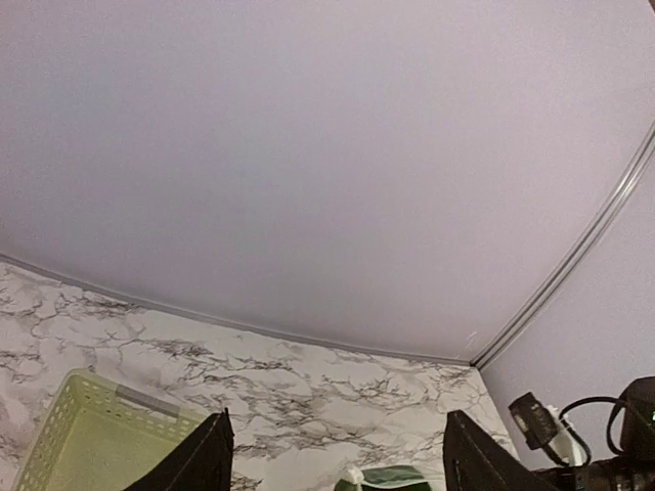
Query: Along the gripper's forward direction, how far do the fingertips have left to the basket at [105, 432]?
Result: 5.8 in forward.
Query: Move the end effector until it points at the basket at [105, 432] — how far in each direction, sideways and vertical?
Result: Approximately 11.7 in left and 10.5 in down.
